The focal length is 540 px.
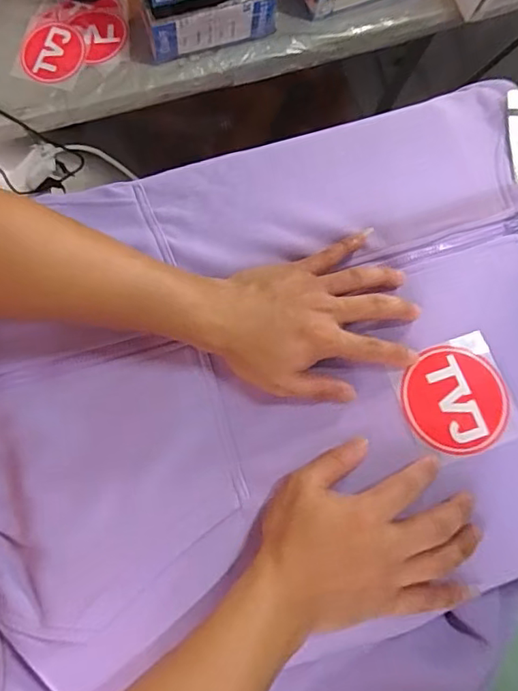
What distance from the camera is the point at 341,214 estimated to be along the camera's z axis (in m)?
0.495

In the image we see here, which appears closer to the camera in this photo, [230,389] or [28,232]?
[28,232]

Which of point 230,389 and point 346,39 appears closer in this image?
point 230,389

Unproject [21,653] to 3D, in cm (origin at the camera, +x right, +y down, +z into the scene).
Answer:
(-18.0, 22.3, 43.7)

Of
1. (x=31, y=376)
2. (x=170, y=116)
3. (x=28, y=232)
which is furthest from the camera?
(x=170, y=116)

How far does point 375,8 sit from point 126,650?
76.4cm

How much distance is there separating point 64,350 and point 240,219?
196 millimetres

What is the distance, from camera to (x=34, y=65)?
625mm

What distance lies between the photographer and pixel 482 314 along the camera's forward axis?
1.643 ft

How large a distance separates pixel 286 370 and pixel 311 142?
0.734 feet

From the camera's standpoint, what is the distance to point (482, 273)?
1.645 feet

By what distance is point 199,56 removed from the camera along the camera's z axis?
0.646m

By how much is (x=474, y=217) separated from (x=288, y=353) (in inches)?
8.81

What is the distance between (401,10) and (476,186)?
0.339 m

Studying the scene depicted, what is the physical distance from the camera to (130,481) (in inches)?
17.92

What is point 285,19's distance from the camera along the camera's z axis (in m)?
0.662

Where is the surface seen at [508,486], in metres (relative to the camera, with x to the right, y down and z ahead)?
(0.195, 0.104, 0.480)

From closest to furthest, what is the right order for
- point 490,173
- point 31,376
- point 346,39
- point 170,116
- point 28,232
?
point 28,232 → point 31,376 → point 490,173 → point 346,39 → point 170,116

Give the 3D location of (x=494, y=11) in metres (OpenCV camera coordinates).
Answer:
(0.309, -0.441, 0.674)

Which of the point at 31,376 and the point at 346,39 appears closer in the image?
the point at 31,376

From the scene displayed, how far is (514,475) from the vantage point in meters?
0.481

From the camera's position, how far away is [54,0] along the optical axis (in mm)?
633

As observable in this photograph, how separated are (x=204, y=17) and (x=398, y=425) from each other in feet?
1.615
